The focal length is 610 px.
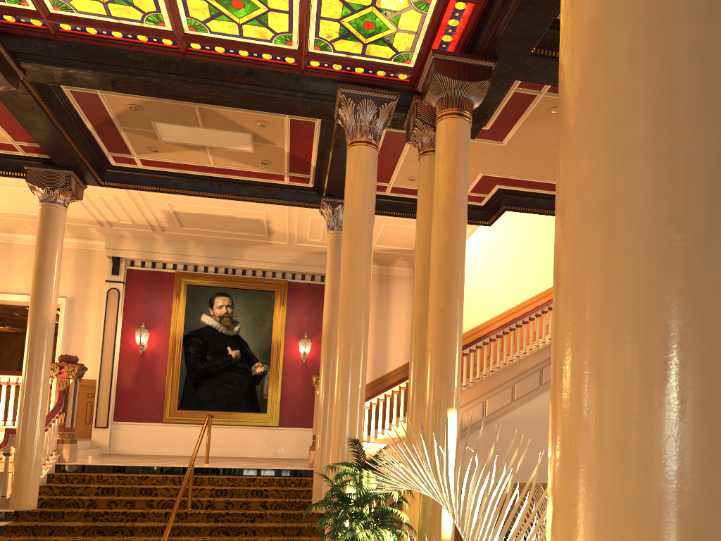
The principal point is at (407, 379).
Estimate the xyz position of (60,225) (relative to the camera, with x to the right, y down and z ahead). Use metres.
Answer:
(-5.21, -2.30, 9.12)

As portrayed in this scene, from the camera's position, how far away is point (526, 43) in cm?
577

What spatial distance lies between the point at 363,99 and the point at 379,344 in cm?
872

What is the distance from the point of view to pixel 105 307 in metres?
13.6

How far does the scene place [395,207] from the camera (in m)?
10.5

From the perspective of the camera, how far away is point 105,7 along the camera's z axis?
5.89m

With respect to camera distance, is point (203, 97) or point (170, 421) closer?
point (203, 97)

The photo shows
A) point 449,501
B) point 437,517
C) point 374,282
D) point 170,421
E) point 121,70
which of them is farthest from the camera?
point 374,282

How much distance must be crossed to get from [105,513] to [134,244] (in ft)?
23.2

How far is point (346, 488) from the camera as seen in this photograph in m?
6.39

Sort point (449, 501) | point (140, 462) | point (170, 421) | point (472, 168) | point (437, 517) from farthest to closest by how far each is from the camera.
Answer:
point (170, 421) > point (140, 462) > point (472, 168) > point (437, 517) > point (449, 501)

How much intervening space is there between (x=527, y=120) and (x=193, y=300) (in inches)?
358

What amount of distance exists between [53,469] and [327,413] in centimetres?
445

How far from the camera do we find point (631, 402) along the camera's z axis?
0.98 metres

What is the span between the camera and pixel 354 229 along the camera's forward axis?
6.63 meters

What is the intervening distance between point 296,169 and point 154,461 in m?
5.88

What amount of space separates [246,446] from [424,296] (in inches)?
339

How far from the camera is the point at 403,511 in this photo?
662 centimetres

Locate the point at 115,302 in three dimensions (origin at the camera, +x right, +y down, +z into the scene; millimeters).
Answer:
(-6547, -1715, 13632)

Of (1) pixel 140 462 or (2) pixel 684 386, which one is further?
(1) pixel 140 462

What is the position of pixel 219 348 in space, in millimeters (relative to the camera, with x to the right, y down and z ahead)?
(-4366, -719, 14079)

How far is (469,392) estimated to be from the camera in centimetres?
1144

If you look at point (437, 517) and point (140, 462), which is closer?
point (437, 517)
